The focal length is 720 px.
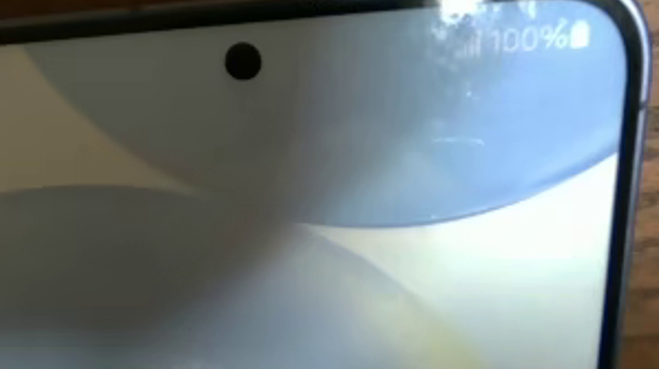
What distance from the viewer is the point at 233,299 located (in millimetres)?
75

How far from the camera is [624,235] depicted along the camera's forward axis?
76 millimetres

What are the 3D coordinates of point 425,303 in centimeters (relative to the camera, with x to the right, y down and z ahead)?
(1.0, 1.3, 7.6)

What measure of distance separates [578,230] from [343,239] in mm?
24

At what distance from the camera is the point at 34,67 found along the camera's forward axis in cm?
6.7

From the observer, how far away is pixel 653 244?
8.6 cm

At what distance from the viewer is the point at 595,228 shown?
2.93 inches

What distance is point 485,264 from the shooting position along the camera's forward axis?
75 millimetres

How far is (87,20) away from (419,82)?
0.031m

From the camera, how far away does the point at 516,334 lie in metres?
0.078

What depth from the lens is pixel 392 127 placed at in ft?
0.231

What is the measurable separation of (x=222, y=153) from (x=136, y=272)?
0.016 metres

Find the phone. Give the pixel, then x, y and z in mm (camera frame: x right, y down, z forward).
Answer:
(270,312), at (-6, 14, 75)

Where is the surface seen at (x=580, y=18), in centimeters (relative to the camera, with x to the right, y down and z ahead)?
(2.3, -1.5, 6.8)

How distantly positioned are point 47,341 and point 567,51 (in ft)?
0.196
